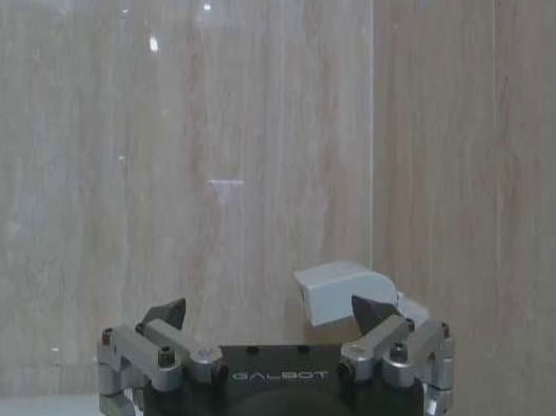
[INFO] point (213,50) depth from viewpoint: 488 mm
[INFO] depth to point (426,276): 444 mm
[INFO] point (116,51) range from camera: 464 mm
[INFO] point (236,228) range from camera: 465 mm
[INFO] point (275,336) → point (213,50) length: 310 mm
